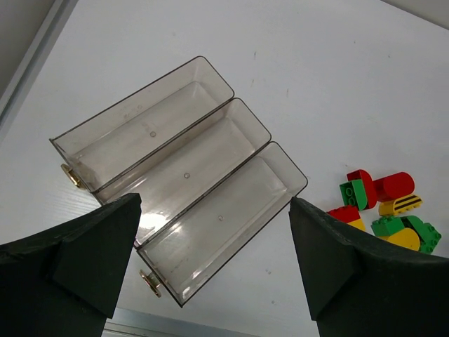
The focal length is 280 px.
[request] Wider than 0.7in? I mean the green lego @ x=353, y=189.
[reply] yes
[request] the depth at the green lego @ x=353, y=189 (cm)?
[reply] 42.7cm
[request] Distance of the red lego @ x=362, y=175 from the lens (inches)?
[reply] 16.9in
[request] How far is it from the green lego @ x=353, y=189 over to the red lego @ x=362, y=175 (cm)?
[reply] 2.8cm
